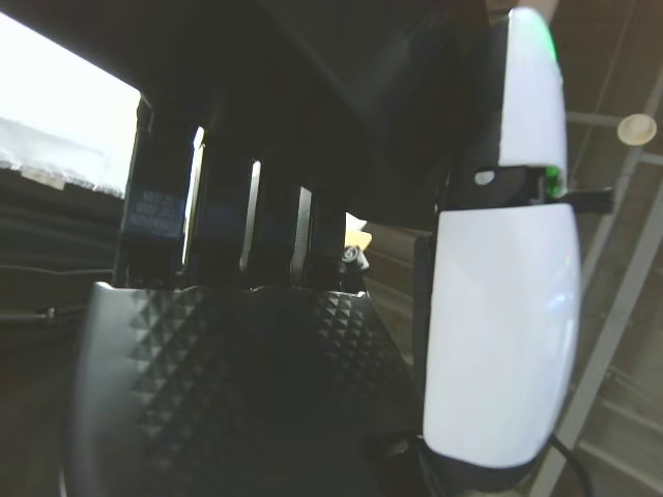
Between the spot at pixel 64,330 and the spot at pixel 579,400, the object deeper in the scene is the spot at pixel 579,400.
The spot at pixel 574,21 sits 2.23 m from the camera.
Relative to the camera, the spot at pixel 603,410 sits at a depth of 2.13 m.
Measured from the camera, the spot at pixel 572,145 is 2.16 m away.
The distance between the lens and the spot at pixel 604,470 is 2.09 m.
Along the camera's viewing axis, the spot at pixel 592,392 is 2.11 m out.
